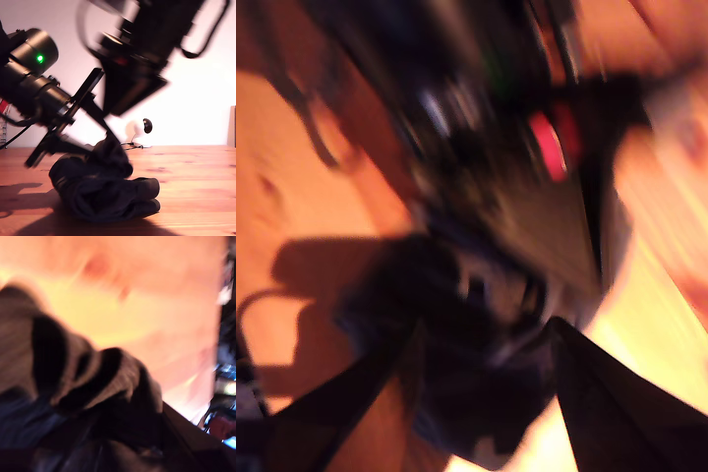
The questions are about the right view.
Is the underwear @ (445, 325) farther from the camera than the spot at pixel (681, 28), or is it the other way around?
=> The spot at pixel (681, 28)
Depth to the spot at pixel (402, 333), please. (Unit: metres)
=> Approx. 0.118 m
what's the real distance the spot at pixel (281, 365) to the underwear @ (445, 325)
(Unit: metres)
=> Approx. 0.090 m
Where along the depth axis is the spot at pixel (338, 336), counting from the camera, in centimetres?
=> Approx. 25.0 cm
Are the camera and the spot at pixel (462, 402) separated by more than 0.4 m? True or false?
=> False
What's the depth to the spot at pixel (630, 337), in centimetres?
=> Approx. 26.0 cm
